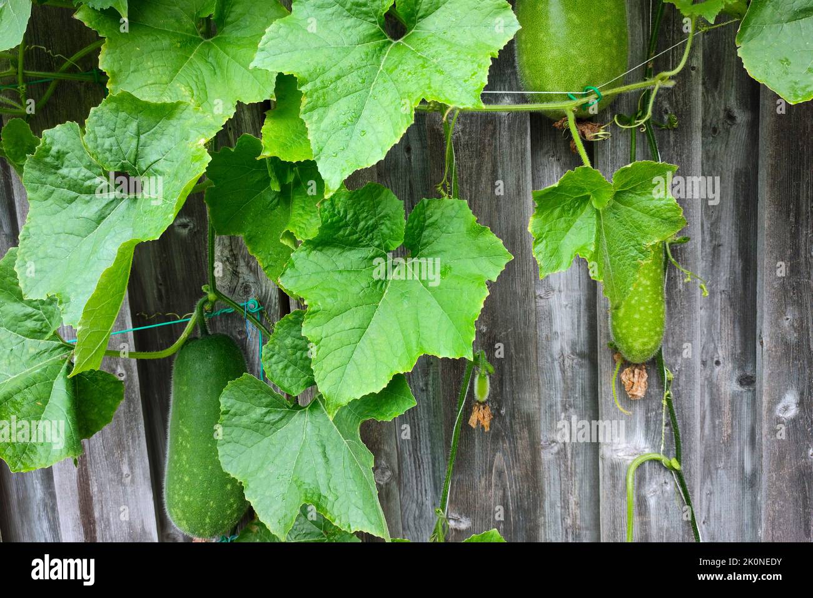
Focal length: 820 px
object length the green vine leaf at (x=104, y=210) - 11 in.
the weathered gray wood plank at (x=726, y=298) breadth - 4 in.
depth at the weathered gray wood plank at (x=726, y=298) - 43 in.
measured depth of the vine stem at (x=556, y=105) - 36 in.
